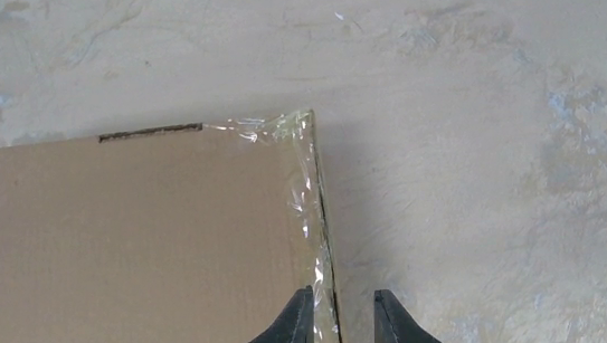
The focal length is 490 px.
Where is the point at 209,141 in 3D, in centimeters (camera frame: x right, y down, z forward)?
(-5.2, -1.6, 28.2)

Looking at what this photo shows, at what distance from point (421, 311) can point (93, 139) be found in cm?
22.5

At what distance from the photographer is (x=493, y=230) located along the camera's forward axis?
31.5 cm

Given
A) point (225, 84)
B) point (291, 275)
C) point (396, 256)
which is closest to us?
point (291, 275)

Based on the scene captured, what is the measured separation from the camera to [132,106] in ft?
1.20

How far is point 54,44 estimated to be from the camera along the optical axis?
1.267ft

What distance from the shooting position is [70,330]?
26.4 cm

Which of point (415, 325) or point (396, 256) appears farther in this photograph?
point (396, 256)

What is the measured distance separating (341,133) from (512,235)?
0.14 meters

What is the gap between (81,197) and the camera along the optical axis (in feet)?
0.93

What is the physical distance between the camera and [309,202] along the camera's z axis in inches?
10.37

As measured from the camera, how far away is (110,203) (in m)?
0.28

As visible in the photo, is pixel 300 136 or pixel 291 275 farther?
pixel 300 136

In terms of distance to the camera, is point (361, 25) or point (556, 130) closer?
point (556, 130)

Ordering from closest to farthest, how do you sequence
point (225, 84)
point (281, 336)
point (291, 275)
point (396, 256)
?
point (281, 336) → point (291, 275) → point (396, 256) → point (225, 84)

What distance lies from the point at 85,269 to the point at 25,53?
0.661 ft

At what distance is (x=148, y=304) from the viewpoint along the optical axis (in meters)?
0.26

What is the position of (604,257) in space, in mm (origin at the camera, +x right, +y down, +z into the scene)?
(201, 57, 302)

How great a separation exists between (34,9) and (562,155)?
40.6 cm

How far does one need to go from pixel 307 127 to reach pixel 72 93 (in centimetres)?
19.7

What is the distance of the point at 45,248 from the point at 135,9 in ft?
0.65

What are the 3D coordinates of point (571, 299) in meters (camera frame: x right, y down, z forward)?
(0.176, 0.084, 0.297)

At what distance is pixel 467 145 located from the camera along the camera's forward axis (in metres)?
0.33
